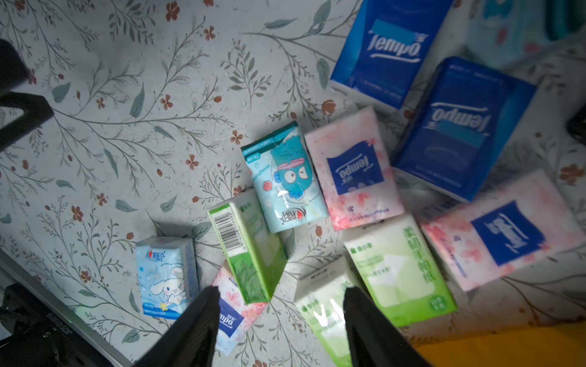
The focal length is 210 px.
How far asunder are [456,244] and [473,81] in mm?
99

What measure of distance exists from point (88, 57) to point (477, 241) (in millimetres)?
398

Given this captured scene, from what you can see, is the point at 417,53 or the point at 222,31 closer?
the point at 417,53

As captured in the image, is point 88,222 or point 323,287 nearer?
point 323,287

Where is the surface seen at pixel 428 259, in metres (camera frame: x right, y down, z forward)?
(0.103, 0.053, 0.146)

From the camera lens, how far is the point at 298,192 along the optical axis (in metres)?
0.162

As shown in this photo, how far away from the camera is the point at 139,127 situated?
0.741 feet

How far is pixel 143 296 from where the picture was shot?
0.212 metres

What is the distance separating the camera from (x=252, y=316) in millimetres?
188

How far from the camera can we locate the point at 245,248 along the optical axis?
152 mm

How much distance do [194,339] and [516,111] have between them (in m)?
0.200

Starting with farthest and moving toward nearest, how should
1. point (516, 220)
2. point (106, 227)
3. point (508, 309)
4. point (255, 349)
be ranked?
point (106, 227) → point (255, 349) → point (508, 309) → point (516, 220)

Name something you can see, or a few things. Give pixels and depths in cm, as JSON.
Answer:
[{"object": "green packet", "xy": [323, 304], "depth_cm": 16.8}]

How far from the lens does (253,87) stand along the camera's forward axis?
19.2cm

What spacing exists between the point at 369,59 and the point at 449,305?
17.0cm

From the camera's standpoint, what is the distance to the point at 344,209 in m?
0.156

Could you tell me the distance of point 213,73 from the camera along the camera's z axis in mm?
199

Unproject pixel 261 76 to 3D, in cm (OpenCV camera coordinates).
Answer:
(-2.1, -8.8, 18.9)
